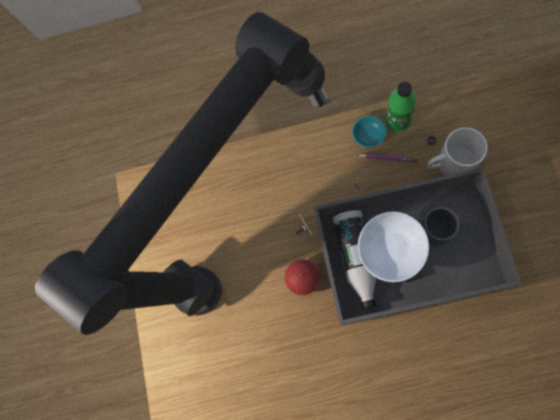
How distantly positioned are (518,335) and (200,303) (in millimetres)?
682

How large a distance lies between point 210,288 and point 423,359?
18.92 inches

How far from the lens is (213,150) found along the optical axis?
2.530 feet

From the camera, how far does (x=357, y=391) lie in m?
1.053

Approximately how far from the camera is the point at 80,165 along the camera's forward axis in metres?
2.247

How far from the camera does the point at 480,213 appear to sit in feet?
3.615

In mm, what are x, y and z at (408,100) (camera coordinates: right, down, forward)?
(276, -235, 1051)

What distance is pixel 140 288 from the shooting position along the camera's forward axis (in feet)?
2.717

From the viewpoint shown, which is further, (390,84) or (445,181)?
(390,84)

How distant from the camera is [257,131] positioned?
7.088ft

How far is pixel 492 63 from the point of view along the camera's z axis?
6.805 feet

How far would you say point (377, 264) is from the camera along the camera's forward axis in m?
1.057

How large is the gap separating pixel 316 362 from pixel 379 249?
283 millimetres

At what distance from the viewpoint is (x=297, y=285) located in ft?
3.482

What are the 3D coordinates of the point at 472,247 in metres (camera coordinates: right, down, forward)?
(0.429, 0.085, 1.086)

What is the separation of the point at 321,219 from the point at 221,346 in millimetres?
364

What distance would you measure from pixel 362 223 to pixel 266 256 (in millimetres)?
237

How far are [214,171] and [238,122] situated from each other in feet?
1.490

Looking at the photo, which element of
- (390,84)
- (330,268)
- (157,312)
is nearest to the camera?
(330,268)

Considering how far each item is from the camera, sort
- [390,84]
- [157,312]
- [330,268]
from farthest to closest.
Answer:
[390,84]
[157,312]
[330,268]

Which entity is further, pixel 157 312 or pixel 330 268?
pixel 157 312

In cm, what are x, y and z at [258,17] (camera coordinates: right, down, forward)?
(-3.4, -30.7, 79.8)

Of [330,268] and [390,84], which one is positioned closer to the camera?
[330,268]
